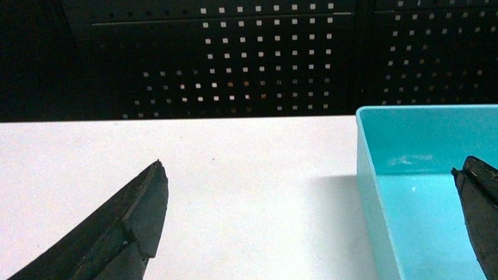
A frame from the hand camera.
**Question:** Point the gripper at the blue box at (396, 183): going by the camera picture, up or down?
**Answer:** down

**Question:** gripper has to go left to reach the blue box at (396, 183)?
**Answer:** no

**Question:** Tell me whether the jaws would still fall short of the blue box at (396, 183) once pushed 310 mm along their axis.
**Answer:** no

